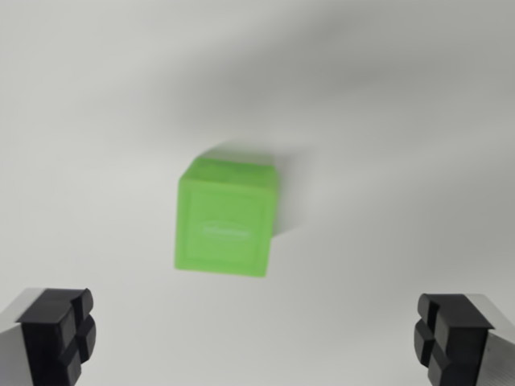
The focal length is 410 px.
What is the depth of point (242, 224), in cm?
22.3
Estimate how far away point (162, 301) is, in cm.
29.8
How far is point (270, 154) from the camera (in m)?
0.27
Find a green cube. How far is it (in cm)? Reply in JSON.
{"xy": [228, 199], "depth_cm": 21.9}
